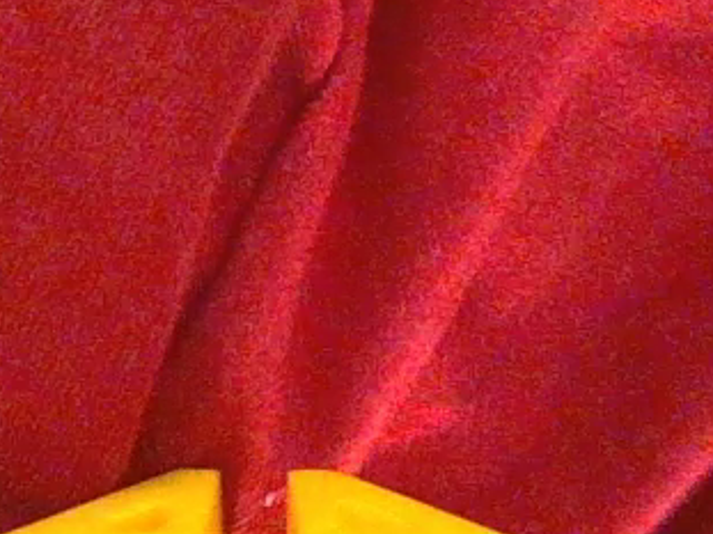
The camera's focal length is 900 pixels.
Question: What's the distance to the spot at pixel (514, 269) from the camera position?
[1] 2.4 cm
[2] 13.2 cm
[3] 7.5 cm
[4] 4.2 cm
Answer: 2

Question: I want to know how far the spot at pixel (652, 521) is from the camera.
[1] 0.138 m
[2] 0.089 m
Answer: 1

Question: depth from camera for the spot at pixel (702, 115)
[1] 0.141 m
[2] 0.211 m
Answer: 1

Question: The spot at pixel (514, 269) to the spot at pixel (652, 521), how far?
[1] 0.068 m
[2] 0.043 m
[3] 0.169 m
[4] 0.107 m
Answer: 2

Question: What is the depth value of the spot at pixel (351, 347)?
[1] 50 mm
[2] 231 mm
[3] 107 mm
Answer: 3

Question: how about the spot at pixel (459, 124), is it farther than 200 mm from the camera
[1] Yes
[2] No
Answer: 2

